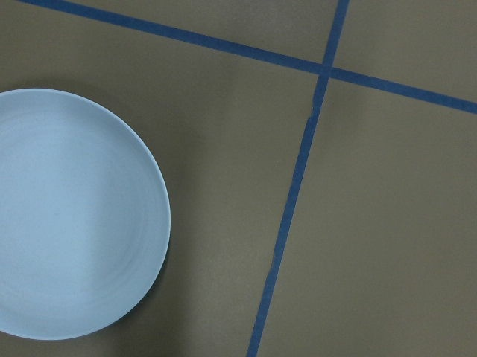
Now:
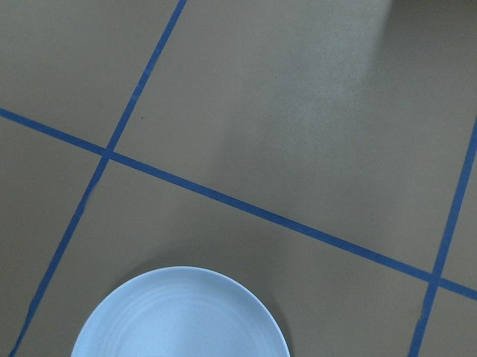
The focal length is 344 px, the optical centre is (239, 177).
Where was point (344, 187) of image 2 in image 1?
out of view
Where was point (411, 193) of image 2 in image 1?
out of view
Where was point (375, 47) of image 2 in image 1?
out of view
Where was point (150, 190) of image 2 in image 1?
out of view
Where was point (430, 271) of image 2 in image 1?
[320, 62]
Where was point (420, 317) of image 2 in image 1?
[310, 115]
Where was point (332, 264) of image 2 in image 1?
[208, 69]
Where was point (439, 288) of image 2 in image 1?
[330, 79]
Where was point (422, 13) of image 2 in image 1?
out of view
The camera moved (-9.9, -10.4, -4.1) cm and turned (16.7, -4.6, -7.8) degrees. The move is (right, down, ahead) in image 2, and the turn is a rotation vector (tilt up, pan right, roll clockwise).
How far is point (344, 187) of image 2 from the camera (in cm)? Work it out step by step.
Match in image 1: out of view, so can't triangulate
Depth ≈ 40.2 cm
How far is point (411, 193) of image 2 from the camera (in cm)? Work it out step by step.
Match in image 1: out of view, so can't triangulate
Depth ≈ 39.7 cm
